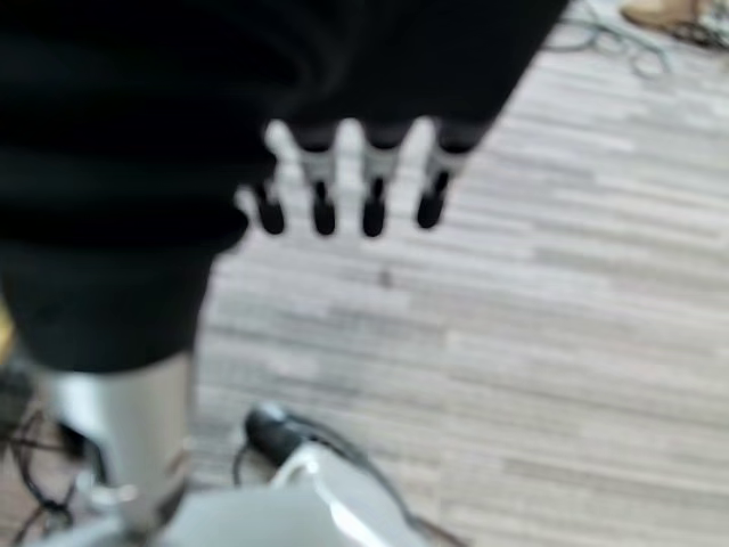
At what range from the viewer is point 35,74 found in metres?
0.077

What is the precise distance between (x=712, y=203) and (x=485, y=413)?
2.034ft

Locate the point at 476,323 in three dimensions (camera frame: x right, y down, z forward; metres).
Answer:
(0.175, 0.067, 0.523)

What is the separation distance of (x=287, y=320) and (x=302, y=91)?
17.36 inches

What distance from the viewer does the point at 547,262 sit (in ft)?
1.883

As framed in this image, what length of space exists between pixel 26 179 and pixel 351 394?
1.423ft

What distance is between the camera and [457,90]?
0.137 meters

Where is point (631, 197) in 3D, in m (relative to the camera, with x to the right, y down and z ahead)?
(0.504, -0.150, 0.645)

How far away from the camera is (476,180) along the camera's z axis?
0.642 metres

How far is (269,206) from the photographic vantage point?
0.730ft

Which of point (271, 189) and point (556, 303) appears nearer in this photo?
point (271, 189)

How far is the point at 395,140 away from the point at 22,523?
0.604 metres

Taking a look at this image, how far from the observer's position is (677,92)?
0.792 m

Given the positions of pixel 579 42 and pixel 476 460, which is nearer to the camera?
pixel 476 460

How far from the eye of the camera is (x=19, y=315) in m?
0.119

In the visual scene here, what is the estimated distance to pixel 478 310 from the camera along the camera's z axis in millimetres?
533

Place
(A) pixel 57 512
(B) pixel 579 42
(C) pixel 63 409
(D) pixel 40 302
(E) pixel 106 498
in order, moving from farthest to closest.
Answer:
(B) pixel 579 42, (A) pixel 57 512, (E) pixel 106 498, (C) pixel 63 409, (D) pixel 40 302

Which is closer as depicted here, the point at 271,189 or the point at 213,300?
the point at 271,189

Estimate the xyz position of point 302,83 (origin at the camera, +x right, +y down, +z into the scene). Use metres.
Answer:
(-0.017, -0.056, 0.100)

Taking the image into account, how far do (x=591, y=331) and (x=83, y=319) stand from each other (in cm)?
60.1

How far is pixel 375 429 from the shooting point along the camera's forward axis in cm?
45.4

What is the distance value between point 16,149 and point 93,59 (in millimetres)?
30

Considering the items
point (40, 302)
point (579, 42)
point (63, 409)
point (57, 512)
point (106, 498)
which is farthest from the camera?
point (579, 42)
